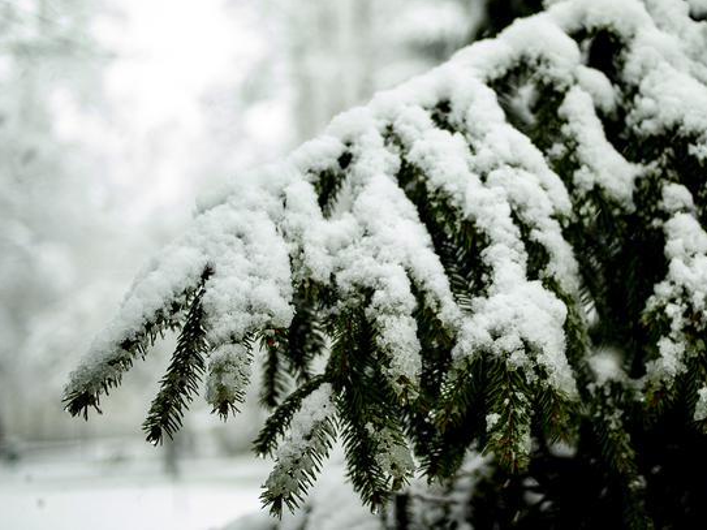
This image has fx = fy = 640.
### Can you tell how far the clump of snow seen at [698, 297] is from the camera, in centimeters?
around 47.8 centimeters

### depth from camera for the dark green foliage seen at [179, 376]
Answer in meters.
around 0.450 meters

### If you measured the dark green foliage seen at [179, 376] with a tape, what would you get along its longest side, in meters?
around 0.117 meters

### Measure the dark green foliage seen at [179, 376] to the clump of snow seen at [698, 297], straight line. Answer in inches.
around 15.2 inches

